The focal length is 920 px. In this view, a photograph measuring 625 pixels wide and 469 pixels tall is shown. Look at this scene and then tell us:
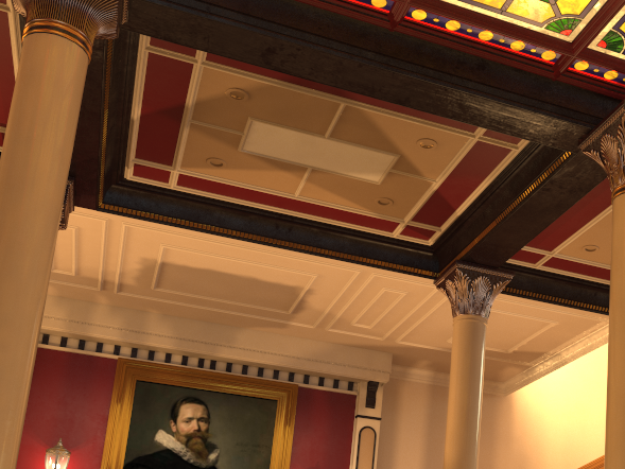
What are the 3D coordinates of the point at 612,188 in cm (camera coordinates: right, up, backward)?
(219, 37, -676)

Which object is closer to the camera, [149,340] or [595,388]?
[149,340]

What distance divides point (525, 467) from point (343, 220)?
6896 millimetres

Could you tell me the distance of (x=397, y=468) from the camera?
13947 mm

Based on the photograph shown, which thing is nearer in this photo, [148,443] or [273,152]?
[273,152]

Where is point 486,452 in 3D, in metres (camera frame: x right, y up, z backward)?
(2.78, -3.45, -14.38)

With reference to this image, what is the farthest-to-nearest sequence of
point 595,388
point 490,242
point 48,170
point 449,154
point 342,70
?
point 595,388 → point 490,242 → point 449,154 → point 342,70 → point 48,170

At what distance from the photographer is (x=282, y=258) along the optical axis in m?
11.1

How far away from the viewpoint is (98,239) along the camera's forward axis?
11.2 metres

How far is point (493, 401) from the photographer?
14.7m

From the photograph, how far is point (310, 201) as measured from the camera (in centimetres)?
933

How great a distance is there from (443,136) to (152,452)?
711 cm

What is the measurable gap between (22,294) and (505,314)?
307 inches

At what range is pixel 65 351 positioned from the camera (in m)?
13.3

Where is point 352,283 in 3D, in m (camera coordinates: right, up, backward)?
(0.49, -0.60, -11.55)

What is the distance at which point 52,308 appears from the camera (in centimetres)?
1309

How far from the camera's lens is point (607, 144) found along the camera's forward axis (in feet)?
22.4

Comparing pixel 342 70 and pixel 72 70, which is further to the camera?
pixel 342 70

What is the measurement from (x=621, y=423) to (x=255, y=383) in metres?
8.34

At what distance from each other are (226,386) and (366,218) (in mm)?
4961

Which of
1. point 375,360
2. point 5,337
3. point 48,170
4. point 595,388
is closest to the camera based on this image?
point 5,337

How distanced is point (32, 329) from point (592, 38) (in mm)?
4015

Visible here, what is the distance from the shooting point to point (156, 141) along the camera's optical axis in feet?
28.6
